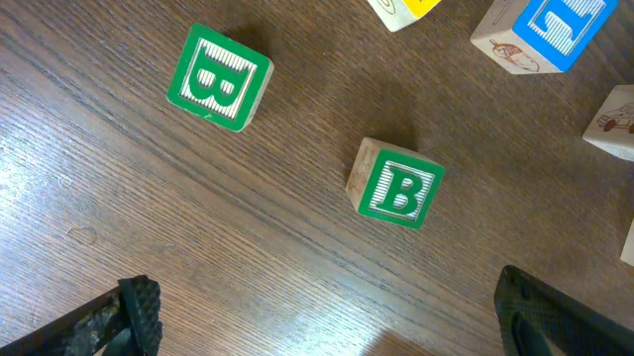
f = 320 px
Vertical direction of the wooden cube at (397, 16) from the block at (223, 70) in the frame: up
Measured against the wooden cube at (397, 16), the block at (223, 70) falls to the left in the image.
